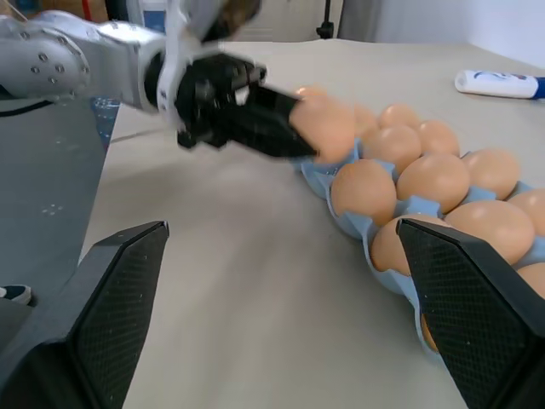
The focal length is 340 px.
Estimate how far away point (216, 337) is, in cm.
16.8
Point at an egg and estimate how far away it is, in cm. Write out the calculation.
Location: (362, 187)
Edges: (333, 182), (395, 197)
Span in the image = sqrt((395 - 333)^2 + (197 - 182)^2) = 64 px
Physical span ≈ 4.0 cm
Depth = focal length * physical span / span in the image = 340 * 4.0 / 64 = 21.2 cm
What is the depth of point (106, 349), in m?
0.063
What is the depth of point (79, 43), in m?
0.243
